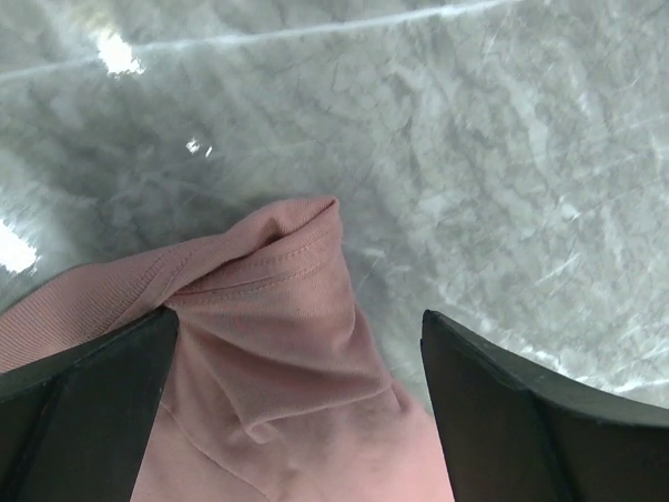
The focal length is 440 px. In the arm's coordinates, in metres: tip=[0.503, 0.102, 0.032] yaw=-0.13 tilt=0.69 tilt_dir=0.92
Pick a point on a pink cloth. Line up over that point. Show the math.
Pink cloth: pixel (287, 429)
Spot straight below the gripper: (291, 313)
Gap right in the picture ≈ 0.001 m
Gap up in the picture ≈ -0.055 m
Picture right, in the arm's axes = (cos(yaw), sin(yaw)) = (cos(-0.13), sin(-0.13)) = (0.992, -0.130)
Picture up, in the arm's axes = (-sin(yaw), cos(yaw)) = (0.130, 0.992)
Move = gap right * picture right + gap up * picture up = 0.001 * (0.992, -0.130) + (-0.055) * (0.130, 0.992) = (-0.006, -0.055) m
New position = tip + move = (0.503, 0.102) + (-0.006, -0.055) = (0.497, 0.047) m
Length of the move = sqrt((-0.006)^2 + (-0.055)^2) = 0.055 m
Lined up already (within 0.02 m)? 0.055 >= 0.02, so no
